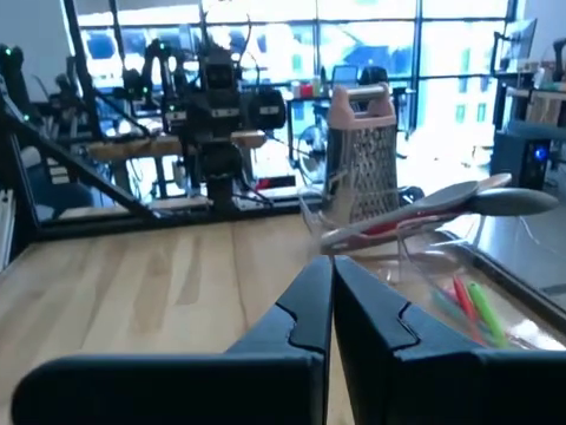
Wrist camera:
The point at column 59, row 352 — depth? I'd say 0.44 m.
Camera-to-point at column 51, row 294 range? Close to 0.56 m.
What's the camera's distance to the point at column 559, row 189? Its depth is about 3.17 m.
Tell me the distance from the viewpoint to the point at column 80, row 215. The camera is 0.84 m from the point at column 80, row 215.
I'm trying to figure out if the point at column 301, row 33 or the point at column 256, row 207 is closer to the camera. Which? The point at column 256, row 207.
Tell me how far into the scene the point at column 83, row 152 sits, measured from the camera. Roughly 1.74 m from the viewpoint.
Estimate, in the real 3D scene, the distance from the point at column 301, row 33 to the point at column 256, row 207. About 4.37 m apart.
